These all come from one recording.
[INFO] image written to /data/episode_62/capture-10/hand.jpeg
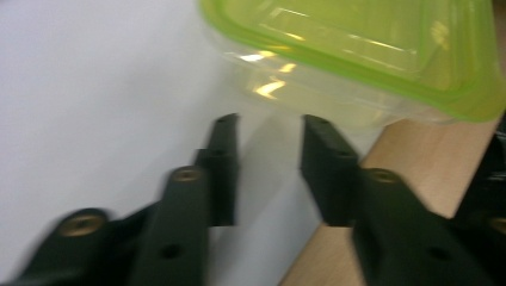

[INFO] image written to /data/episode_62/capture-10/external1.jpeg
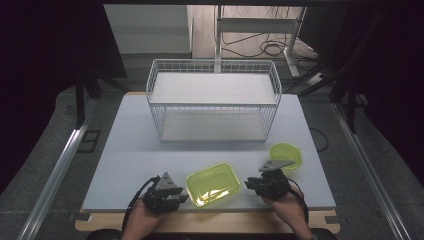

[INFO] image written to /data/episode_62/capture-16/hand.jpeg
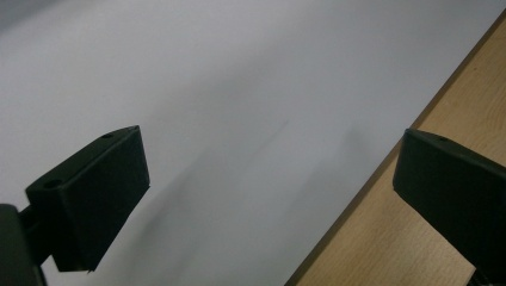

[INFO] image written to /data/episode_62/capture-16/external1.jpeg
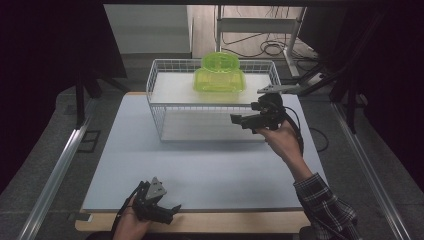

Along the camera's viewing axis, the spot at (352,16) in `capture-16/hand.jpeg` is 16cm out.
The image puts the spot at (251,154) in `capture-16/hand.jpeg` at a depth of 12cm.
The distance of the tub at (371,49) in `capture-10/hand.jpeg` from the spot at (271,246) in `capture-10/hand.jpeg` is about 14cm.
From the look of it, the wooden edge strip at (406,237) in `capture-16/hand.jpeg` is 12cm from the camera.
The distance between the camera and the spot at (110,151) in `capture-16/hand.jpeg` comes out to 7cm.
